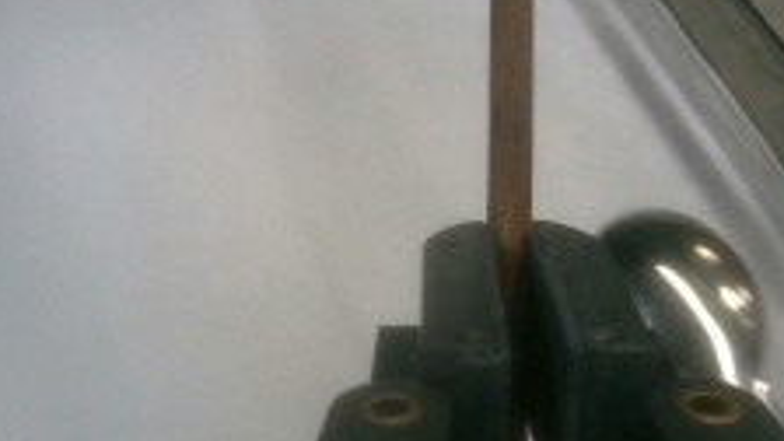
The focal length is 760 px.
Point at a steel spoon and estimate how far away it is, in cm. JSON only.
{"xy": [677, 274], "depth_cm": 19.7}
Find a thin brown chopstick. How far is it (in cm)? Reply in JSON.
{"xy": [509, 22], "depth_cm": 8.9}
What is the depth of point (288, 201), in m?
0.21
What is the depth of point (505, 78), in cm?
9.1
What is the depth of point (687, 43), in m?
0.22
